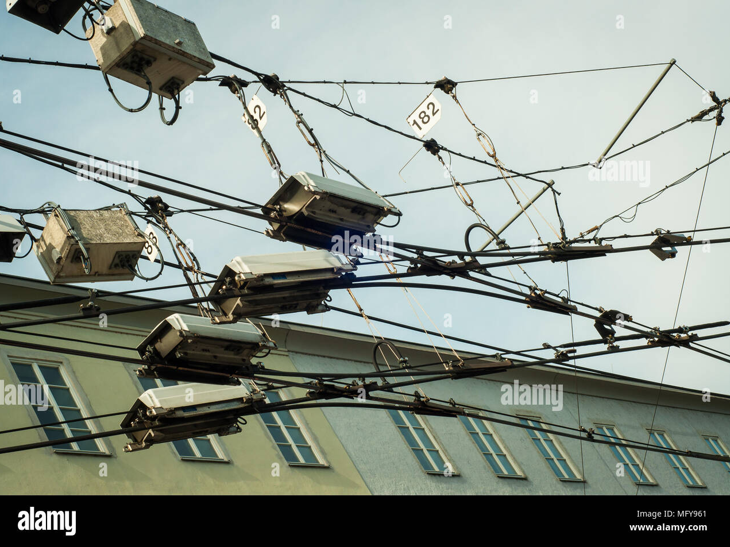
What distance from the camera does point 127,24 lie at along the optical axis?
716 centimetres

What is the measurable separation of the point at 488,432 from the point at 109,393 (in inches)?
359

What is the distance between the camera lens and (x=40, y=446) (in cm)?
719

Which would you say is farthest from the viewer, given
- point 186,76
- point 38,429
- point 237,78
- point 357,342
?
point 357,342

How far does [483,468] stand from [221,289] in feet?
36.7

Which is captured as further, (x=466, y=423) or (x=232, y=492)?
(x=466, y=423)

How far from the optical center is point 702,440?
25282 millimetres

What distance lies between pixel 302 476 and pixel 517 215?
6.10 metres

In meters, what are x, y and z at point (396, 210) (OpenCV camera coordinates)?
(0.32, -0.65, 8.61)

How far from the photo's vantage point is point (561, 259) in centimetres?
1016

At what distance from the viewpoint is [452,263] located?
368 inches

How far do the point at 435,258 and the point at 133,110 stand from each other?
11.9ft

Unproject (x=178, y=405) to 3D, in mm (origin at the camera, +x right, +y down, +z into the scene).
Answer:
(-1899, 1344, 8393)

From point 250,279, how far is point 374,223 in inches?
61.6

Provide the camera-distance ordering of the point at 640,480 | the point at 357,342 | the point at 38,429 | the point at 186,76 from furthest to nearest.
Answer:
the point at 640,480
the point at 357,342
the point at 38,429
the point at 186,76

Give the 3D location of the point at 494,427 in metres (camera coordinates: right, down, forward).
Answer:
(3.00, 3.56, 19.10)

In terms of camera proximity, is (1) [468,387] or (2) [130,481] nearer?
(2) [130,481]

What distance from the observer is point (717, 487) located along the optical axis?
2359 centimetres

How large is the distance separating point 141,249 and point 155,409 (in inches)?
64.0

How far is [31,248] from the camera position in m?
8.17

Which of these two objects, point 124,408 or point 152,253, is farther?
point 124,408

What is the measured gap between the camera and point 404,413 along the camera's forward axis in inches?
698

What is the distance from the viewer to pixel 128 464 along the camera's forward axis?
12270 mm
